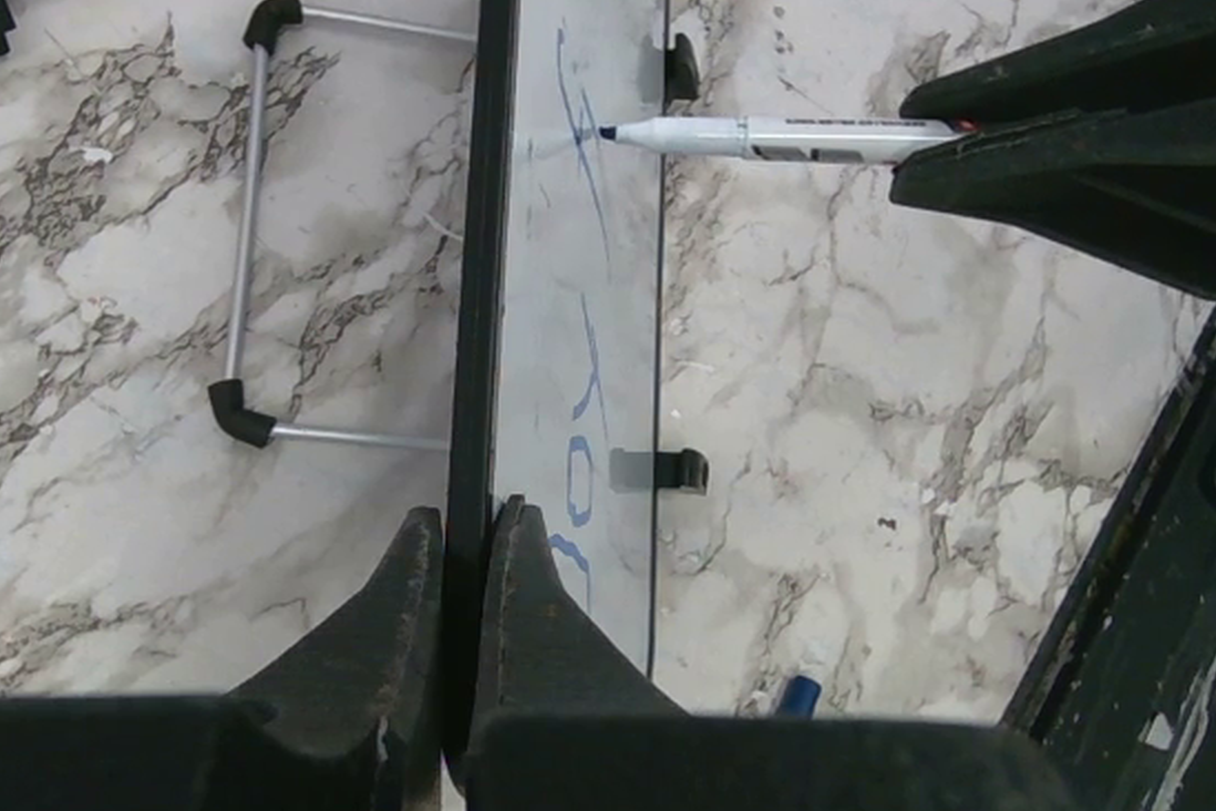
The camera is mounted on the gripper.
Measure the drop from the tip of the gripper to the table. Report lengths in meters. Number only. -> 0.174
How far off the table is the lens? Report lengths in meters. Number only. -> 0.316
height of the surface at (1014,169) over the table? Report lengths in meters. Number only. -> 0.186
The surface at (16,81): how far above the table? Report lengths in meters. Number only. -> 0.000
